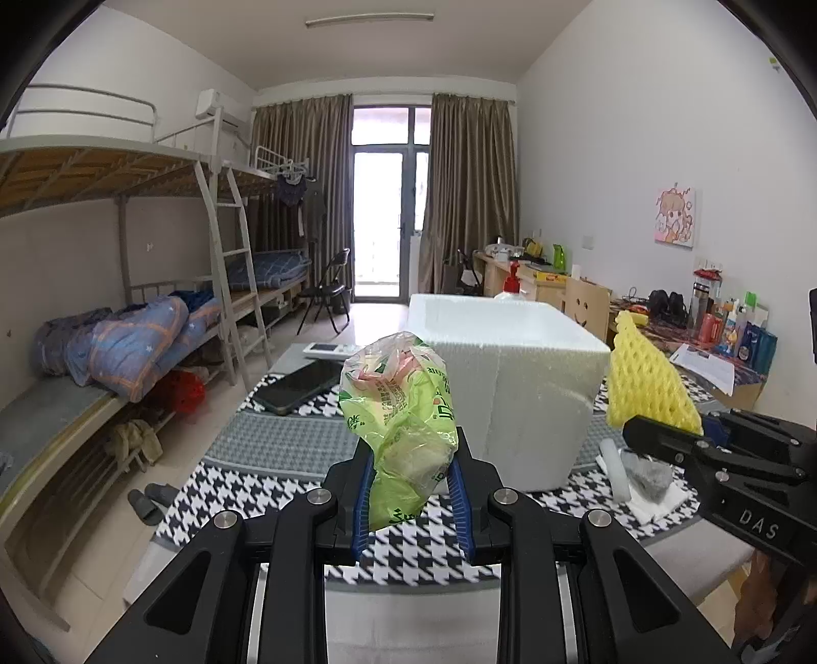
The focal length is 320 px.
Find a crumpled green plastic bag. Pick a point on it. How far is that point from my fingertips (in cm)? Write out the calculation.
Where the fingertips would meet: at (410, 438), depth ≈ 13.1 cm
Crumpled green plastic bag: at (401, 409), depth ≈ 10.7 cm
Forward = object depth - fingertip depth = 10.7 - 13.1 = -2.4 cm
Right of the fingertips ≈ -0.3 cm
Down from the fingertips ≈ -1.7 cm
Straight-line distance = sqrt(forward^2 + right^2 + down^2) = sqrt((-2.4)^2 + (-0.3)^2 + (-1.7)^2) = 3.0 cm
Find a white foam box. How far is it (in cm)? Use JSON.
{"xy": [511, 368], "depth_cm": 23.4}
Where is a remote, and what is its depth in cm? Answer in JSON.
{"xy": [327, 350], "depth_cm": 58.4}
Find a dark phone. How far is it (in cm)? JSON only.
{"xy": [302, 386], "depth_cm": 46.6}
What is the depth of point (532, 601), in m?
0.044
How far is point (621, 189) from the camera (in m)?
1.439
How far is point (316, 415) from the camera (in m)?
0.413
